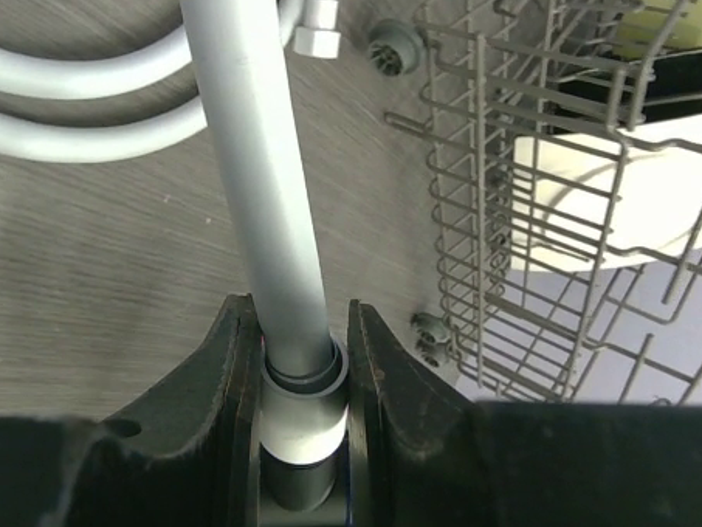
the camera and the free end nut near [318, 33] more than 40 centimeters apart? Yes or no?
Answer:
No.
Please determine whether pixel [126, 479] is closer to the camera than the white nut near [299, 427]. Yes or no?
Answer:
Yes.
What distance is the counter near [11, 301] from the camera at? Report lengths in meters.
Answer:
Around 0.245 meters.
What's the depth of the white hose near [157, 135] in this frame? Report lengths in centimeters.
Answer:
It's about 25.5 centimeters away.
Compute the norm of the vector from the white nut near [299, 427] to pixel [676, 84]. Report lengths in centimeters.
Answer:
54.4 centimeters or so.
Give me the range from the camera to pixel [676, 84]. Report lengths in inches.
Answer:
Looks like 21.4 inches.
